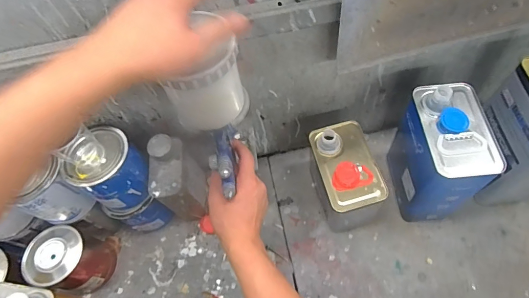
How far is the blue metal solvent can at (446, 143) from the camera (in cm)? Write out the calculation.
Endpoints: (443, 84), (443, 218)
Physical size ≈ 25.6 cm
Apparent size = 218 − 84 = 134 px
Focal length ≈ 350 px
Depth = focal length × physical size / apparent size = 350 × 25.6 / 134 = 66.9 cm
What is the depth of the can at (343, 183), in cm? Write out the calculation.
Endpoints: (330, 125), (365, 224)
Physical size ≈ 21.4 cm
Apparent size = √((365 − 330)² + (224 − 125)²) = 105 px
Depth = focal length × physical size / apparent size = 350 × 21.4 / 105 = 71.3 cm
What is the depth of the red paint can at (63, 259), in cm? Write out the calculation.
Endpoints: (20, 260), (117, 260)
Physical size ≈ 18.6 cm
Apparent size = 117 − 20 = 97 px
Depth = focal length × physical size / apparent size = 350 × 18.6 / 97 = 67.1 cm
